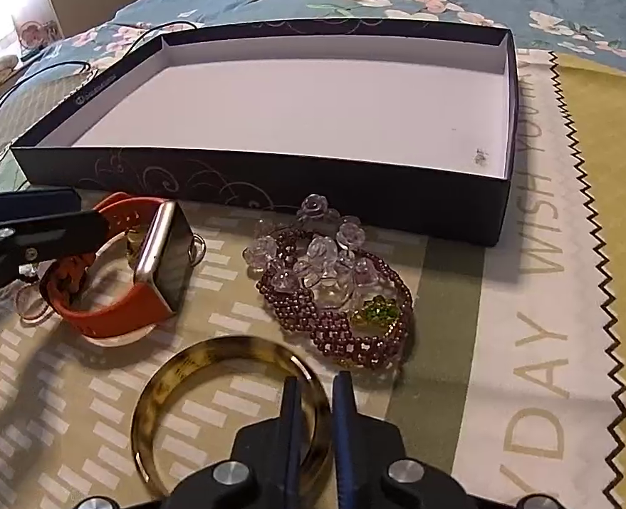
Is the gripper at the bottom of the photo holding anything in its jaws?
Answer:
It doesn't appear to be.
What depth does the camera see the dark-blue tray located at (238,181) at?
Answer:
Approx. 189 mm
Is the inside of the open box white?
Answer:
Yes, it's white.
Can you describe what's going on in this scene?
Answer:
A gripper reaches over a patterned cloth where a brown mottled bangle, a purple beaded piece with clear flowers, and a watch with an orange band are laid out. Behind them sits an open dark box with a white interior, and another dark gripper-like tool is by the watch at the left. Floral fabric is visible in the background.
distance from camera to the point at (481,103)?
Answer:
Approx. 239 mm
